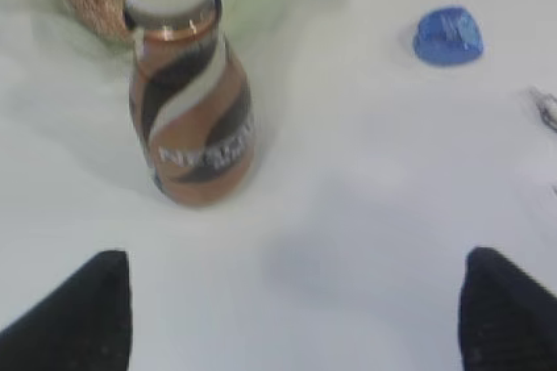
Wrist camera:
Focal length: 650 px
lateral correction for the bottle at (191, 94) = left
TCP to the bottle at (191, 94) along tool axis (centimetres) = 15.3
